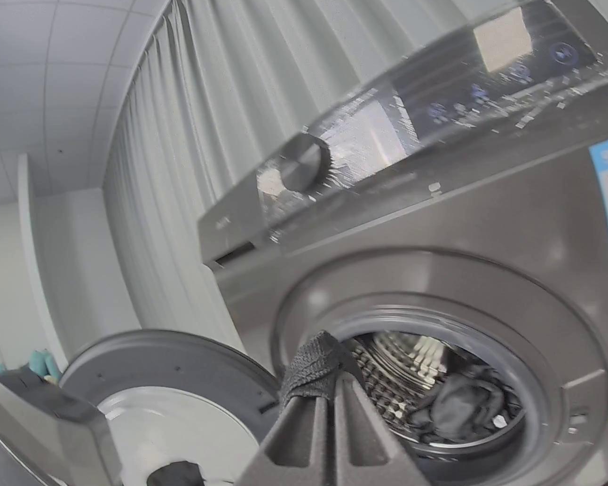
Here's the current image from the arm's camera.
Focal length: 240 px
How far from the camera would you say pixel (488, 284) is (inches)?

Approximately 6.5 in.

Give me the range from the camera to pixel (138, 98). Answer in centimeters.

Around 191.7 cm.

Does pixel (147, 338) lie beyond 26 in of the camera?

Nope

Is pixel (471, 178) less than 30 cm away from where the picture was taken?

Yep

